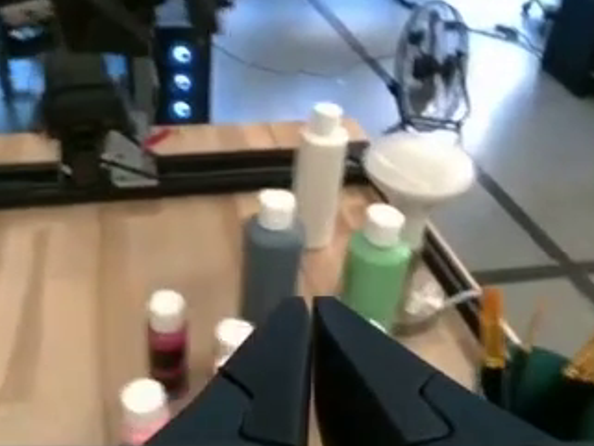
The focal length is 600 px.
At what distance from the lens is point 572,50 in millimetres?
3329

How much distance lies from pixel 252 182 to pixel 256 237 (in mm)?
307

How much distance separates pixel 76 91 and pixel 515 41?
3.858 metres

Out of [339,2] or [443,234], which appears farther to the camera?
[339,2]

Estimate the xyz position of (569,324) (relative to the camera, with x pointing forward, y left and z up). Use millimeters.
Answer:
(1843, -811, -305)

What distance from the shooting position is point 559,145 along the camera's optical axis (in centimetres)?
283.3

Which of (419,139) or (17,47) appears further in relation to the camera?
(419,139)

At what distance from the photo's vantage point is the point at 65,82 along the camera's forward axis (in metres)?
0.633

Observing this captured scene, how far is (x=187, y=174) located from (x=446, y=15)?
6.969ft

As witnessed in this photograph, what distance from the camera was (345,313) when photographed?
0.098 metres

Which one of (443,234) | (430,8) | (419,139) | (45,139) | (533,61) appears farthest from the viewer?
(533,61)

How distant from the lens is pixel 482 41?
3937 millimetres

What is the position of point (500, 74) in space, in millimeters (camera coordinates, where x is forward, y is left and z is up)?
(3499, -1155, 845)

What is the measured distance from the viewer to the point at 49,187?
69.6 centimetres

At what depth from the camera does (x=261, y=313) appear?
501mm

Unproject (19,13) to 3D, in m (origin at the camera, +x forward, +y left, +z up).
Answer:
(0.356, 0.169, 0.127)

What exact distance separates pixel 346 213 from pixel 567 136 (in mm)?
2512

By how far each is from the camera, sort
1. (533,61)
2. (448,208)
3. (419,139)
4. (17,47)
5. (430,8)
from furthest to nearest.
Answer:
(533,61) → (430,8) → (448,208) → (419,139) → (17,47)

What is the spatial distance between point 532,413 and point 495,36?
13.261 feet

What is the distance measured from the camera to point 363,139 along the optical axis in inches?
34.23

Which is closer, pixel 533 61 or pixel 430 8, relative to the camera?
pixel 430 8

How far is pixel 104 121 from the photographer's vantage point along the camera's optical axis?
65.3cm
